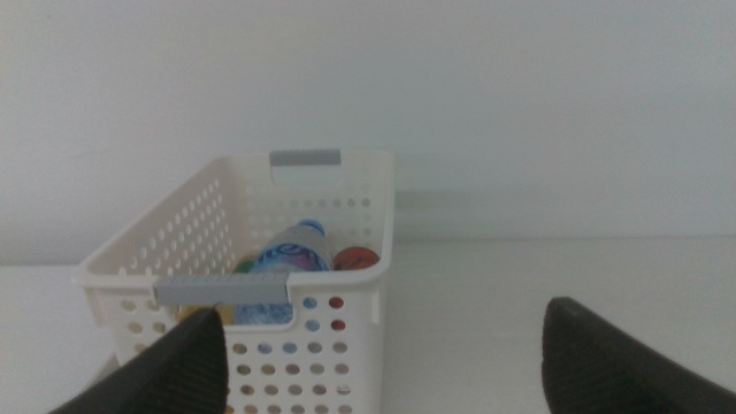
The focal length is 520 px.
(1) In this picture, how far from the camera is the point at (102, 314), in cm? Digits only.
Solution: 30.6
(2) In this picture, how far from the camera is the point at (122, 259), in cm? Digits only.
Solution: 35.4
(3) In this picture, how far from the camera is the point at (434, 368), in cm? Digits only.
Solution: 44.6
